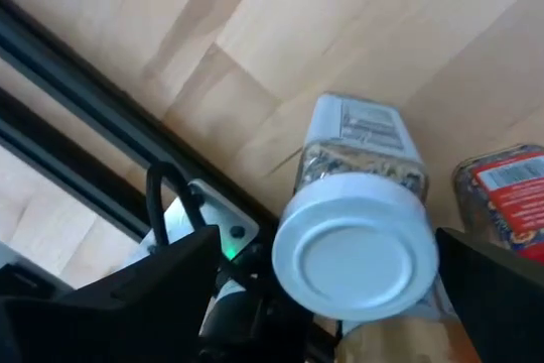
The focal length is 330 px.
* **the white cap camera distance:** 8.7 cm.
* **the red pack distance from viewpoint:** 13.3 cm.
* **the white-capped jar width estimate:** 3.8 cm.
